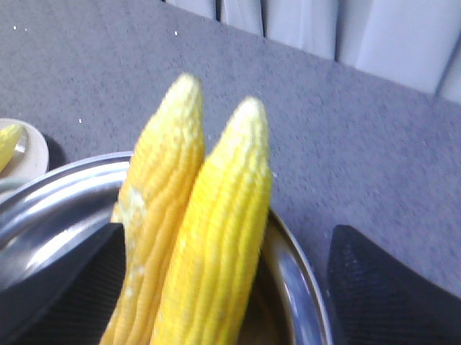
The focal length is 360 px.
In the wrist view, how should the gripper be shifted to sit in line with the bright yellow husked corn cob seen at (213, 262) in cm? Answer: Left by 0.8 cm / down by 4.3 cm
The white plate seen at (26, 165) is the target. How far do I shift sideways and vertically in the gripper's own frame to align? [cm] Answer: Left by 23.7 cm / down by 8.6 cm
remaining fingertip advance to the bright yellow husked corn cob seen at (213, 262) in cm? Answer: Approximately 5.1 cm
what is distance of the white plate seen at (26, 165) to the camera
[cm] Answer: Approximately 42.4 cm
